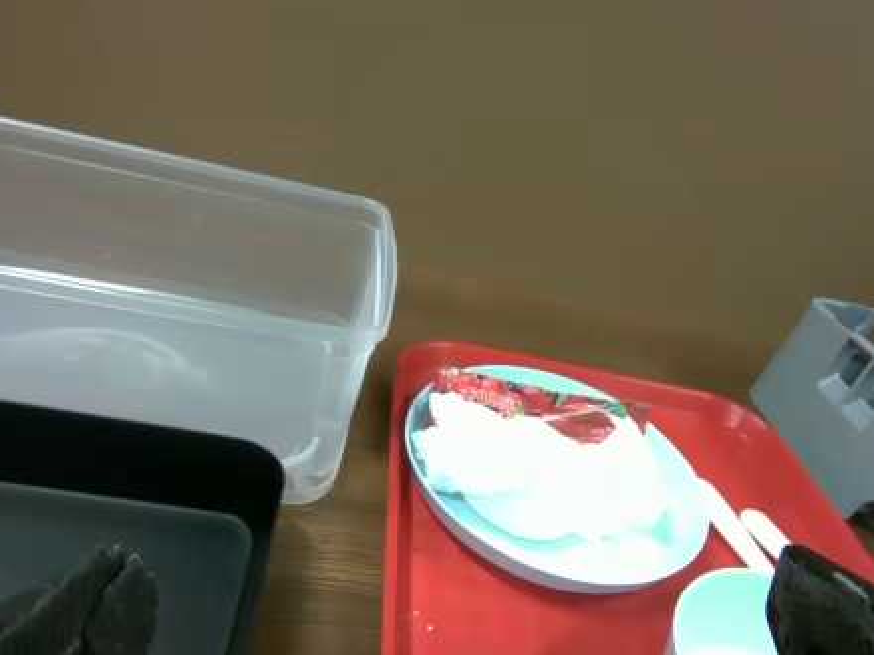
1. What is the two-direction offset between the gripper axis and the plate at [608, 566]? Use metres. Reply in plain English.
It's 0.078 m to the right and 0.180 m down in the gripper's frame.
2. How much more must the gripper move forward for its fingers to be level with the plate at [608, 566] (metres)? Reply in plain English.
Approx. 0.185 m.
